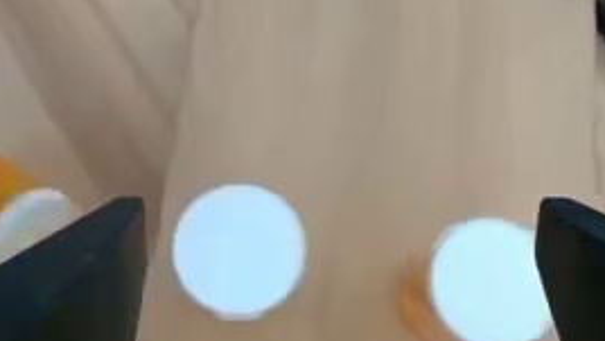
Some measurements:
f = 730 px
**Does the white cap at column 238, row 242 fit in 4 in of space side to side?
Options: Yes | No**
Yes

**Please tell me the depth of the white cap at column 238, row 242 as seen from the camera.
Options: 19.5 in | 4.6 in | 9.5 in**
9.5 in

